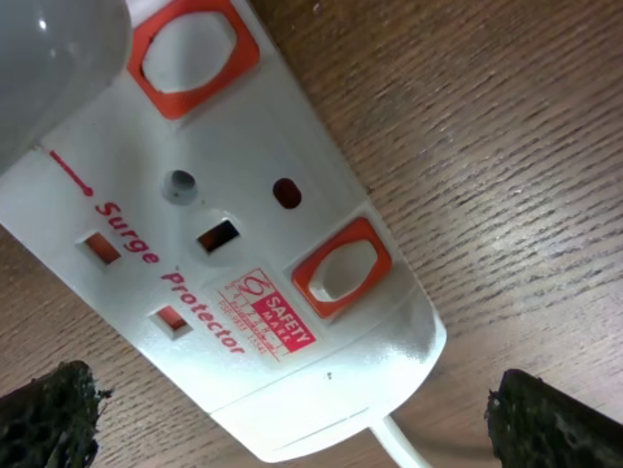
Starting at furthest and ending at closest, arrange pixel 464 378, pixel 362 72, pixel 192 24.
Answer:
pixel 464 378 → pixel 362 72 → pixel 192 24

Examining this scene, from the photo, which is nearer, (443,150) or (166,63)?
(166,63)

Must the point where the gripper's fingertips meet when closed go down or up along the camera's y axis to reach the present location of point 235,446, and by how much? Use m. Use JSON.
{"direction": "down", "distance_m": 0.045}

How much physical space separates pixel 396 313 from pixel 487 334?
5.6cm

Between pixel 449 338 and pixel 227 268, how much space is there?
8.5cm

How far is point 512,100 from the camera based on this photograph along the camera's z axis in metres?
0.11

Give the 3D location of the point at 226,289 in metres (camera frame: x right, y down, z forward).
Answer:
(-0.019, 0.012, 0.092)

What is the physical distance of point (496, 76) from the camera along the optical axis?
103mm

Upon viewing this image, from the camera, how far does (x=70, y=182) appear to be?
79 millimetres

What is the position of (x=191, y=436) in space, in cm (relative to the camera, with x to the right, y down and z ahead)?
(-4.4, 7.4, 15.3)

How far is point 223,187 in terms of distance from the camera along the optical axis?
83mm

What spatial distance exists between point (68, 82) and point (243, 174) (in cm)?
3.3

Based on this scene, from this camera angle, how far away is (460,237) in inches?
4.81

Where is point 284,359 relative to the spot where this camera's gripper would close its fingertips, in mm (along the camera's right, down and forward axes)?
(-3, -4, 7)

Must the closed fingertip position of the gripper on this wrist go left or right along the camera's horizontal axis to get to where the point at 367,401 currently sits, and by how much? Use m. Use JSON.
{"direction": "right", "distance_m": 0.018}

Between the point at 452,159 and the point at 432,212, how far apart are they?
0.051 feet

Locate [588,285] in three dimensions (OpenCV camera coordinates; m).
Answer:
(0.088, 0.016, 0.135)

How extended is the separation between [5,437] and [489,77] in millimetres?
122

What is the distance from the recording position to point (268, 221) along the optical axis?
0.09 metres

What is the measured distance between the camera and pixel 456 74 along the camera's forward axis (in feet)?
0.33

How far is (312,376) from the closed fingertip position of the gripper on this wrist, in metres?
0.01

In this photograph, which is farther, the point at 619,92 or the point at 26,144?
the point at 619,92

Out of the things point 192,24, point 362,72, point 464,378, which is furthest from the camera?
point 464,378

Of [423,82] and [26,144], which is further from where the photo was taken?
[423,82]

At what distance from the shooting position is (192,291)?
3.63 inches

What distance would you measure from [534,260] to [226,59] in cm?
10.6

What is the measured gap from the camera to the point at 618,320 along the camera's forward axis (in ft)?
0.47
